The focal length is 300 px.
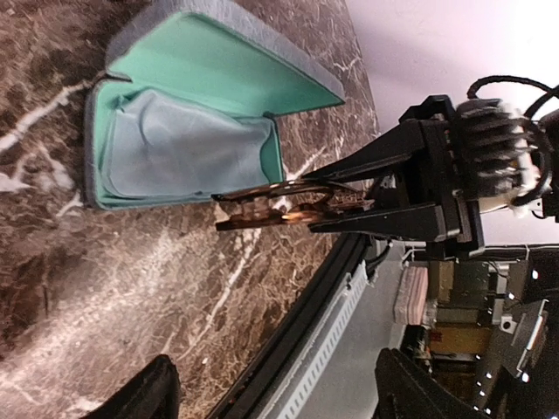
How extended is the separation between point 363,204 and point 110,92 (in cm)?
16.2

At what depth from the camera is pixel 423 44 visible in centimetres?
53.9

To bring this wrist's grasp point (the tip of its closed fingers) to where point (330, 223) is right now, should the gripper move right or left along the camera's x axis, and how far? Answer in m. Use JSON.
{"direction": "right", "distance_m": 0.032}

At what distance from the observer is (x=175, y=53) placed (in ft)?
0.419

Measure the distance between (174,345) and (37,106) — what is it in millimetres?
161

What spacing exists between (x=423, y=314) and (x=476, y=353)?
181.93 inches

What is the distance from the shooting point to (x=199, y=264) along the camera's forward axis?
19.7cm

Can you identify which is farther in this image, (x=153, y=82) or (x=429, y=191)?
(x=429, y=191)

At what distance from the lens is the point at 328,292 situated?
0.361 meters

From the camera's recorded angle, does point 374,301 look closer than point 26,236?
No

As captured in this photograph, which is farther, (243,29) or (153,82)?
(153,82)

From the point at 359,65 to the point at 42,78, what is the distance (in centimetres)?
55.6

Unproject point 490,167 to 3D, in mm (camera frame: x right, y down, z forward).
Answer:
(74, -15, 82)

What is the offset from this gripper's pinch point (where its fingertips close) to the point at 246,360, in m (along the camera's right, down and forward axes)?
(-0.024, 0.072, 0.138)

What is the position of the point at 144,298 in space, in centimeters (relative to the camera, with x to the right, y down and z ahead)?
(-7.4, 5.2, 16.0)

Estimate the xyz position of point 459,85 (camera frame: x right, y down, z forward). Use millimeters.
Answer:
(419, -280, 538)

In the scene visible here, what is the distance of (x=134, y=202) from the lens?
0.147 metres

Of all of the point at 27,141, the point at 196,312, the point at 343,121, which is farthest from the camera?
the point at 343,121

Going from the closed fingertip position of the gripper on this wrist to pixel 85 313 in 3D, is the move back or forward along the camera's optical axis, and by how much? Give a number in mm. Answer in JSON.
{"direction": "forward", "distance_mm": 35}

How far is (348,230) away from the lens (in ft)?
0.557

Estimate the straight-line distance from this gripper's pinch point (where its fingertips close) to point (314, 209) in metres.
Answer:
0.106

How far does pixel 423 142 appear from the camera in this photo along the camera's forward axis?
0.155 m

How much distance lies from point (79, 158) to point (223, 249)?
0.119 metres

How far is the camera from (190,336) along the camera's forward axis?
0.608 feet

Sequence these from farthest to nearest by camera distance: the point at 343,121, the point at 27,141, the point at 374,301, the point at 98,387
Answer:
1. the point at 374,301
2. the point at 343,121
3. the point at 98,387
4. the point at 27,141

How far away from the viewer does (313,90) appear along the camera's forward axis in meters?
0.183

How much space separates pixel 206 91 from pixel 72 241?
117 mm
